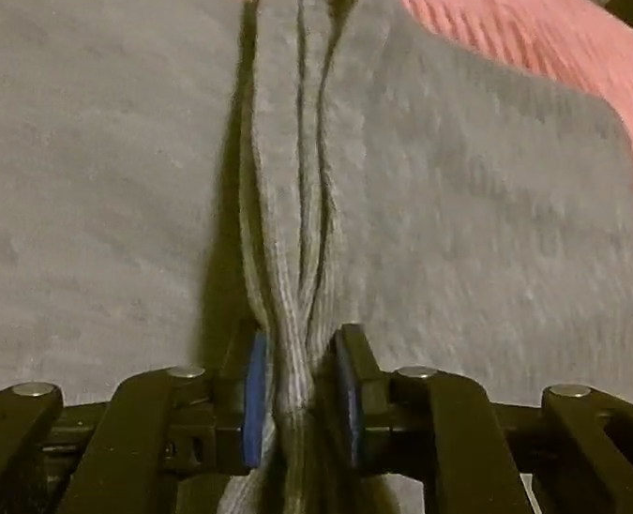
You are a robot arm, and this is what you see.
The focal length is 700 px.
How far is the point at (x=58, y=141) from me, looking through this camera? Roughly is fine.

~20 cm

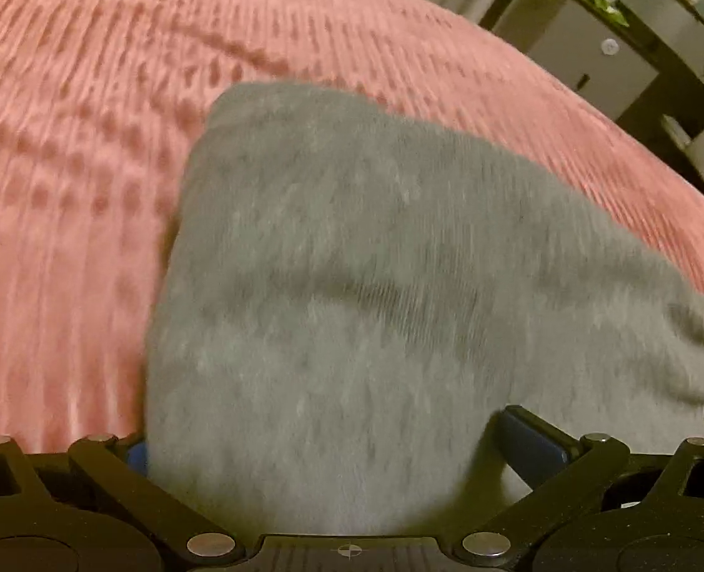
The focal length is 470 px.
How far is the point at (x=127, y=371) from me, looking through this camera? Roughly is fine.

~13 cm

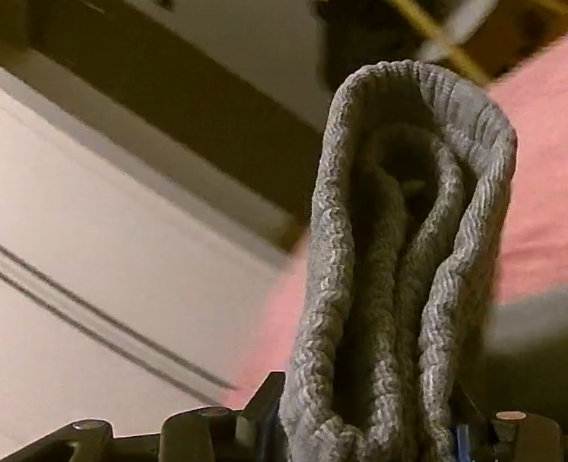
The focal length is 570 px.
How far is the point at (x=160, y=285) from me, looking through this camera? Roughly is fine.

~166 cm

